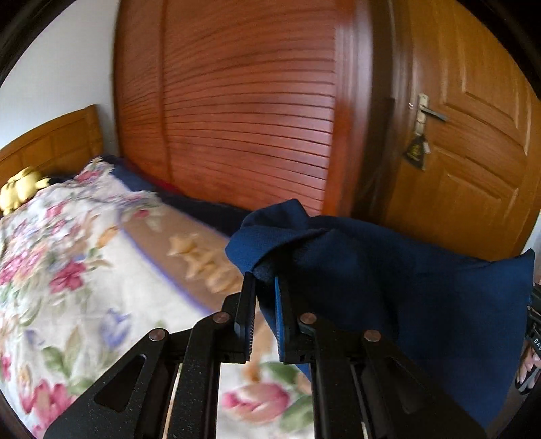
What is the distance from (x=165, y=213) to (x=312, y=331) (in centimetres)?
48.9

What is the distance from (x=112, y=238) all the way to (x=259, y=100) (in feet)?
1.556

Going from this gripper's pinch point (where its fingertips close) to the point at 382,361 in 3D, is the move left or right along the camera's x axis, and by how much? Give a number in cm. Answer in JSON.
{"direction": "right", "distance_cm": 3.8}

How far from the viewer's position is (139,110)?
2.449 feet

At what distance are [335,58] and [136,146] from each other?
1.063 metres

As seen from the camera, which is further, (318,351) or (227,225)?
(227,225)

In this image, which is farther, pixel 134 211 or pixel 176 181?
pixel 176 181

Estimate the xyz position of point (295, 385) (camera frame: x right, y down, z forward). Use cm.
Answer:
(3.7, 20.4, 21.1)

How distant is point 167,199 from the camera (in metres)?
0.572

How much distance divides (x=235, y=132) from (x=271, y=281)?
1.499ft

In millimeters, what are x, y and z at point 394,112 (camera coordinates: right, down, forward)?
(497, -449, 614)

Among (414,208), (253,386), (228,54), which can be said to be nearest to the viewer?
(253,386)

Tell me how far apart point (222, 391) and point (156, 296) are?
203 millimetres

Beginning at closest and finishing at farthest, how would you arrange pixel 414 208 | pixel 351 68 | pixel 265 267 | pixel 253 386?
pixel 265 267 < pixel 253 386 < pixel 351 68 < pixel 414 208

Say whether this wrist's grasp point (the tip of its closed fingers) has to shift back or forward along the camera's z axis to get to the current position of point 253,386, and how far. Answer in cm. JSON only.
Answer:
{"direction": "forward", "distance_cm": 8.6}

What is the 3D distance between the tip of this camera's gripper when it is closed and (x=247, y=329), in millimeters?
59

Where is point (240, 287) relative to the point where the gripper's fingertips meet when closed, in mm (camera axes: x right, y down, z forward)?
(-45, 66, 208)

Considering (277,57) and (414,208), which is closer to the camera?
(277,57)

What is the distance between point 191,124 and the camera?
55.7 centimetres

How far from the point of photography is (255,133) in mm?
443

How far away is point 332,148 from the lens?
13.98 inches

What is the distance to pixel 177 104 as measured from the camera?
1.815 ft

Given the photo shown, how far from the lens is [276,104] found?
0.376 m

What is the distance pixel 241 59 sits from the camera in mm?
360

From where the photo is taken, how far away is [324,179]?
396 mm

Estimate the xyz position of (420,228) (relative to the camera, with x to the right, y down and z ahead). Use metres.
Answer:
(0.685, 0.005, 0.747)

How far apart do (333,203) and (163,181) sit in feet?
2.478
